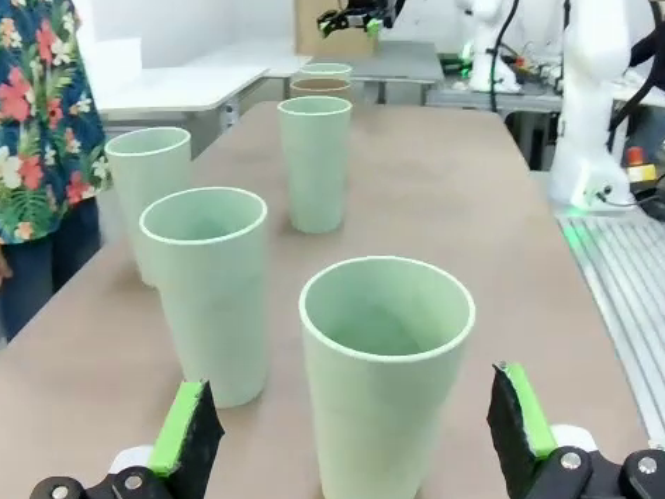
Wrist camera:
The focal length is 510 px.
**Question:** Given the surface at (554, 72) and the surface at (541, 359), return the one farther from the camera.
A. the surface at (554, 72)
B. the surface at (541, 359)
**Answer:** A.

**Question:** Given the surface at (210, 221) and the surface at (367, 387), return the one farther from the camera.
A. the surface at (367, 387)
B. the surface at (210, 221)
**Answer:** B.

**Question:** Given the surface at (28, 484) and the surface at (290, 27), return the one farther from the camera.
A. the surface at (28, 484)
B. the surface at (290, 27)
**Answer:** B.

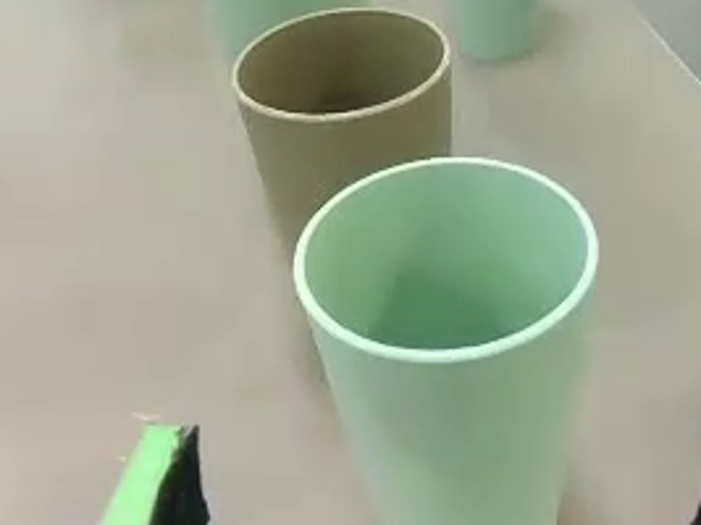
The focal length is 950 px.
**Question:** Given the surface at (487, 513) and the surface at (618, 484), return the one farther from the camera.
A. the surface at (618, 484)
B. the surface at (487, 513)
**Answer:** A.

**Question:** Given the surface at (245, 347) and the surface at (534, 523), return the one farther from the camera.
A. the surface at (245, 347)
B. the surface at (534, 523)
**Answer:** A.

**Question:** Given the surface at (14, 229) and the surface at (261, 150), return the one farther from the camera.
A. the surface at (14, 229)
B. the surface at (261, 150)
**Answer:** A.

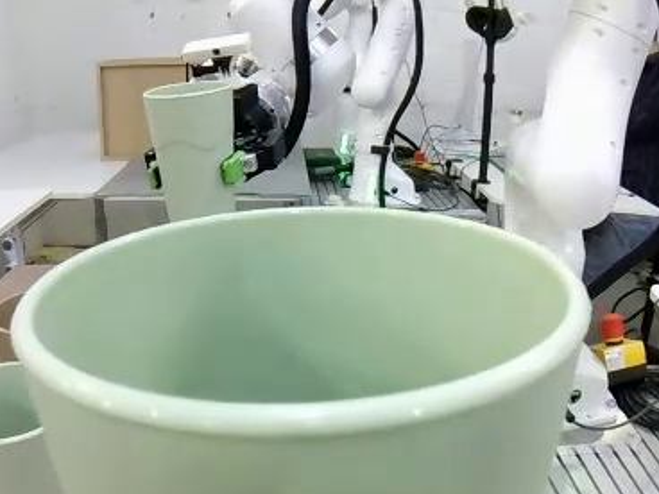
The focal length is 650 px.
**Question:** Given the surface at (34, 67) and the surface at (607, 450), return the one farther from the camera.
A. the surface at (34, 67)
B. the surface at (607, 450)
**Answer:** A.

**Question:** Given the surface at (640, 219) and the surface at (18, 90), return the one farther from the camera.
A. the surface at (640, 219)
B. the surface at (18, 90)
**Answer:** B.

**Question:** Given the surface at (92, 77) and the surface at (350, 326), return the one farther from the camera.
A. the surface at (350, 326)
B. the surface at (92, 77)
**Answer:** B.

